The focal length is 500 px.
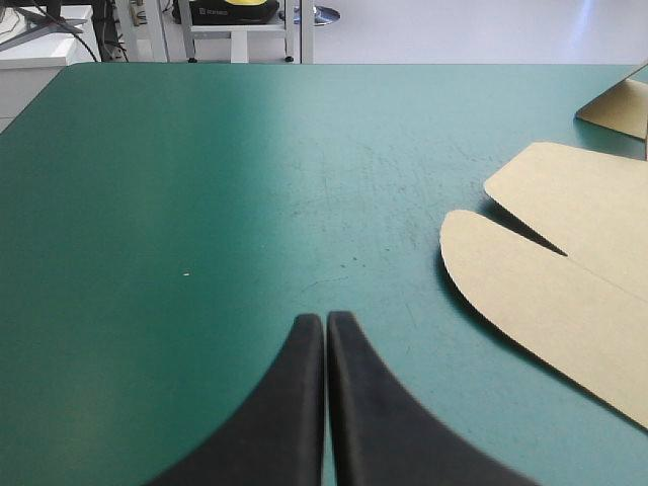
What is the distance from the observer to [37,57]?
3.717ft

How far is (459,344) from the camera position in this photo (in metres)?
0.339

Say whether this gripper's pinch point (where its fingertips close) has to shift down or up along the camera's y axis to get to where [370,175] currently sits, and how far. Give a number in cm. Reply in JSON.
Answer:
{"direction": "up", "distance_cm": 7.4}

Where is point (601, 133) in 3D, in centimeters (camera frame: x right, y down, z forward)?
(32.6, -9.8, 58.5)

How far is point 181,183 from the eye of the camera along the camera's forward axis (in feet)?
1.579

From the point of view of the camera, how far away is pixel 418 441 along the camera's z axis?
6.7cm

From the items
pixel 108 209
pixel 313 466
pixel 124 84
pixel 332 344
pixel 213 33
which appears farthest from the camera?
pixel 213 33

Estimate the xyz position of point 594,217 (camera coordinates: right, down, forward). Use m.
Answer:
(0.248, -0.001, 0.456)

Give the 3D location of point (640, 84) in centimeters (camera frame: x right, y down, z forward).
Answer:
(43.6, -18.2, 68.9)

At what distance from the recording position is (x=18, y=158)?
1.671ft

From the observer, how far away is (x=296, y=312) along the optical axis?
0.358 metres

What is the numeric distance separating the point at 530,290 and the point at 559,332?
0.041m

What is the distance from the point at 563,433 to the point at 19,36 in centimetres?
137.8

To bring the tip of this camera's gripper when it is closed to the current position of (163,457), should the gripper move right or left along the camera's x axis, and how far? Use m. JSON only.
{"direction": "left", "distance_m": 0.087}

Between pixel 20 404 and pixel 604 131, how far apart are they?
2.043ft

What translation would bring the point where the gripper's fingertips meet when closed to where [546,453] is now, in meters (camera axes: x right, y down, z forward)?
(0.125, 0.100, 0.162)

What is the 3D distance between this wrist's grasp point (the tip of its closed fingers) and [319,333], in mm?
18

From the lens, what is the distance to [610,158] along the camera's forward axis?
53.9 cm

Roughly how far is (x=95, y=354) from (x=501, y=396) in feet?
0.843

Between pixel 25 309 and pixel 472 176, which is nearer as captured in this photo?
pixel 25 309

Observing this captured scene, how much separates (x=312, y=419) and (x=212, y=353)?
26.8 cm

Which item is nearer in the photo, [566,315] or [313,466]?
[313,466]

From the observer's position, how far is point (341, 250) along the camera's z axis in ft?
1.348

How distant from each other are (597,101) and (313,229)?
0.446 meters

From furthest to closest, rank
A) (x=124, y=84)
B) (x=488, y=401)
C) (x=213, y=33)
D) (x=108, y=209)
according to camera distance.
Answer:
(x=213, y=33)
(x=124, y=84)
(x=108, y=209)
(x=488, y=401)

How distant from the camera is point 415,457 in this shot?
63 mm

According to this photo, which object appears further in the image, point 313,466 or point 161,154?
point 161,154
